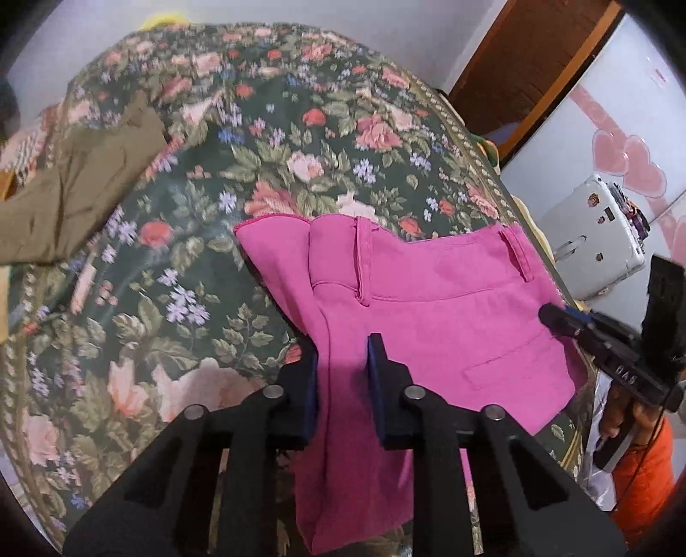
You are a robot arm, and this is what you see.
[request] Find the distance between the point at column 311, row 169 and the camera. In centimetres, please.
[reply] Approximately 22.5 cm.
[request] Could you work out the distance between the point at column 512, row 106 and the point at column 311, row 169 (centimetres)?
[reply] Roughly 202.5 cm in a straight line.
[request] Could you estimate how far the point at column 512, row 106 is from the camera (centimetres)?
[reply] 132.3 cm or so.
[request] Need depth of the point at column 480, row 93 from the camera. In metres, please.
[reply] The camera is 1.495 m from the point at column 480, row 93.
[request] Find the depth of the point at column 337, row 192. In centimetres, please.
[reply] Looks like 22.4 cm.
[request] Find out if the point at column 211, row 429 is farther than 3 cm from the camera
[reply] Yes.
